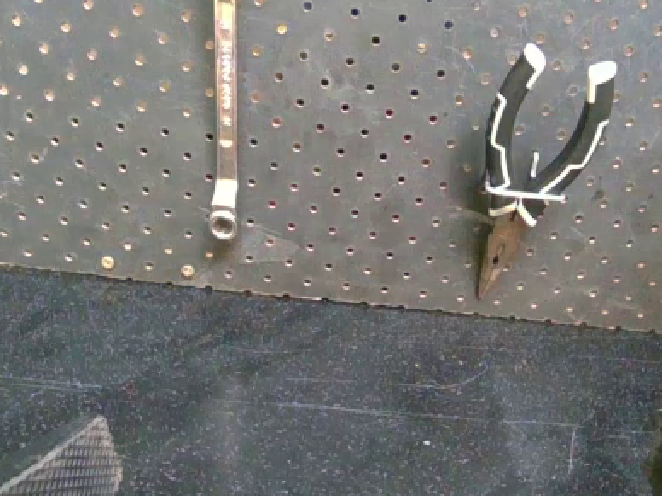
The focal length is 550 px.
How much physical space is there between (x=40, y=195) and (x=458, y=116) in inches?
10.27

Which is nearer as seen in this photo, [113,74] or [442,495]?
[442,495]

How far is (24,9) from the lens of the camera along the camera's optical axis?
0.31 m

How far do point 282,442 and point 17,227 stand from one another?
22.5cm

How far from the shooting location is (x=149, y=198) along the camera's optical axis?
35.2 cm

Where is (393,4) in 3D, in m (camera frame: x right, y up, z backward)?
(0.034, 0.132, -0.295)

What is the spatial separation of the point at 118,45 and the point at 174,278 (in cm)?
14.8

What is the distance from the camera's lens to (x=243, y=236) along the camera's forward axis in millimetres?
360

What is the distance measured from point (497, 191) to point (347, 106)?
0.10m

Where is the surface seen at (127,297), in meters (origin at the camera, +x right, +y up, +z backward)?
(-0.130, -0.032, -0.364)

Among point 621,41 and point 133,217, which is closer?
point 621,41

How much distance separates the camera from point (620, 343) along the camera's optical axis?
0.36 metres

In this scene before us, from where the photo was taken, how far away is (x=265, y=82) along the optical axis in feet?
1.04

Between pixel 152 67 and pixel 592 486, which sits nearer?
pixel 592 486

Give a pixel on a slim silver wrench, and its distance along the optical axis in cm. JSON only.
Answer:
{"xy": [226, 89], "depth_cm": 31.2}

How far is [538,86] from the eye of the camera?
12.16 inches

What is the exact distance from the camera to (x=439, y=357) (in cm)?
33.9

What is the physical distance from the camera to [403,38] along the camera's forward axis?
0.30 m
